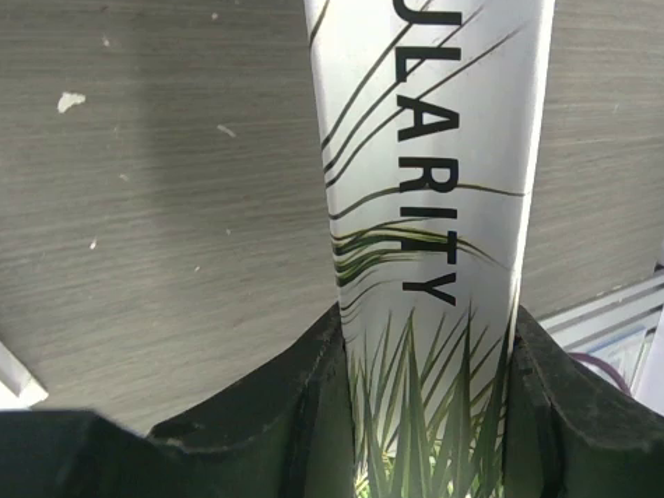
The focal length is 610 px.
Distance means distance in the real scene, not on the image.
| point column 113, row 146 / point column 243, row 269 distance | 91 millimeters |
| point column 14, row 335 depth estimate | 284 millimeters |
| farther from lens, point column 243, row 269 or point column 113, row 146 | point column 243, row 269 |
| camera depth of point column 141, row 277 | 302 millimeters |
